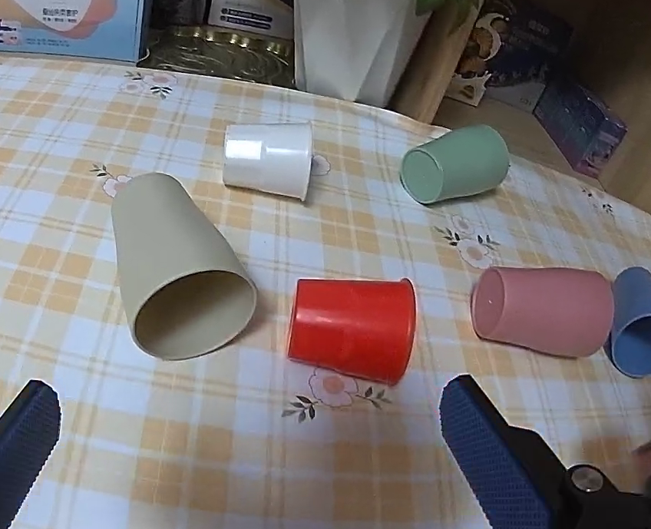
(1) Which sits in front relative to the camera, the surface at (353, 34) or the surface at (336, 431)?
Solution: The surface at (336, 431).
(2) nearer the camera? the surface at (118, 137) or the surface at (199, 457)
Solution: The surface at (199, 457).
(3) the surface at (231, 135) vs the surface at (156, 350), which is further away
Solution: The surface at (231, 135).
